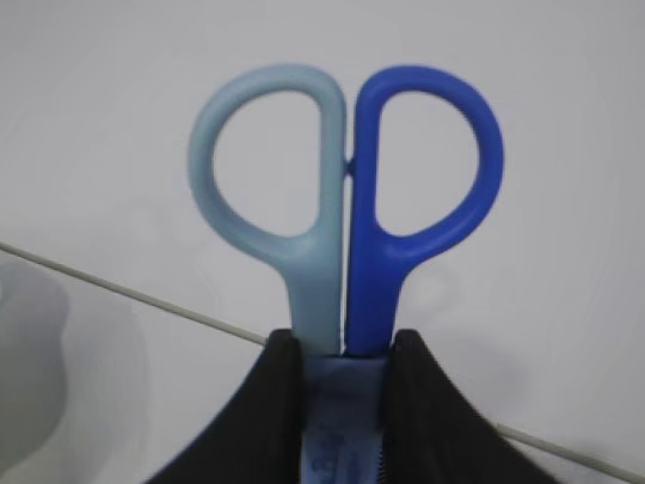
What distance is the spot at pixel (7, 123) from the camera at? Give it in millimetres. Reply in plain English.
The spot at pixel (7, 123) lies at roughly 474 mm from the camera.
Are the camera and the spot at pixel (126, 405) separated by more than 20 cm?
Yep
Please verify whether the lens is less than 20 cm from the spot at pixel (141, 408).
Nope
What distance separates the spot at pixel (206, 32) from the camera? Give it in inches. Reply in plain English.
The spot at pixel (206, 32) lies at roughly 22.0 in from the camera.
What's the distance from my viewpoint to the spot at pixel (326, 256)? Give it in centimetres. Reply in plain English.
The camera sees the spot at pixel (326, 256) at a depth of 10.5 cm.
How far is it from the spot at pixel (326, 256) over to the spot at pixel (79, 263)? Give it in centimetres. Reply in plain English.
The Euclidean distance from the spot at pixel (326, 256) to the spot at pixel (79, 263) measures 29.6 cm.
